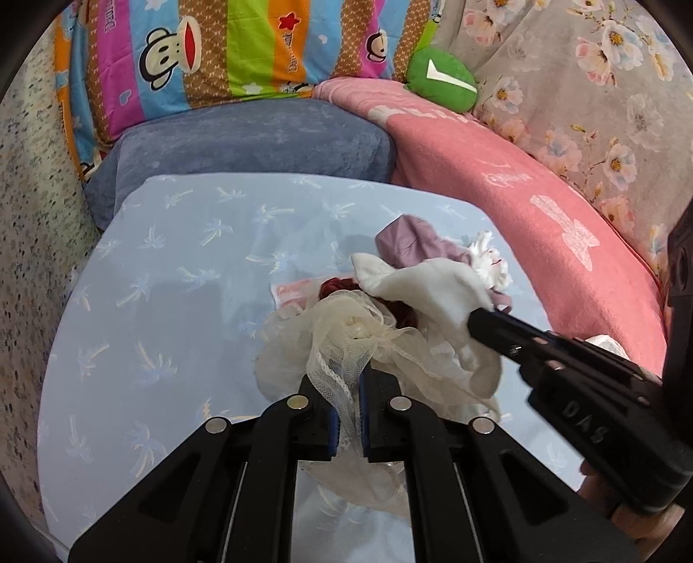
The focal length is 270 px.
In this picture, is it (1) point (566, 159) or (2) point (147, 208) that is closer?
(2) point (147, 208)

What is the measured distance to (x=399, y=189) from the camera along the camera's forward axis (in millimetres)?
444

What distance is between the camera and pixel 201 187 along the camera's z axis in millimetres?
351

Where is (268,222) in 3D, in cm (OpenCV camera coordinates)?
(-10.8, -7.8, 32.6)

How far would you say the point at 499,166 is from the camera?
0.583 m

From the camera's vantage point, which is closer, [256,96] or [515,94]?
[256,96]

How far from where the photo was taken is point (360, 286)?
16.6 cm

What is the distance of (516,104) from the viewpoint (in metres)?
0.786

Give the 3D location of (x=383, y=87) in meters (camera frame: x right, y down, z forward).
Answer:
(0.120, -0.763, 0.830)

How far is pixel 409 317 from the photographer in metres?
0.160

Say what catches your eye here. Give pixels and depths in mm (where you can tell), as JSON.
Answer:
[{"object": "cream mesh tulle bag", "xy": [346, 333]}, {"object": "light-blue table", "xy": [173, 282], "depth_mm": 242}, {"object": "striped monkey-print pillow", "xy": [216, 56]}, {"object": "pink blanket", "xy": [541, 208], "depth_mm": 481}, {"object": "pink wrapper", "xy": [290, 290], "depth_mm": 265}, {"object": "grey-blue cushion", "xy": [251, 138], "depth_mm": 489}]

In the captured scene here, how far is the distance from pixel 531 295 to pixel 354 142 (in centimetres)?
53.8

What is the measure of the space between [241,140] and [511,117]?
3.592 ft

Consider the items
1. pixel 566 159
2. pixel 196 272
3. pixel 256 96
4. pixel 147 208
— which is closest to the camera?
pixel 196 272

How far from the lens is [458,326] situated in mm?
144

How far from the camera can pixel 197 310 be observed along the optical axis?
23.0 cm

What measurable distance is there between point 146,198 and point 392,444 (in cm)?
46.3

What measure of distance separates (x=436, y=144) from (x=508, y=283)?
0.427 meters
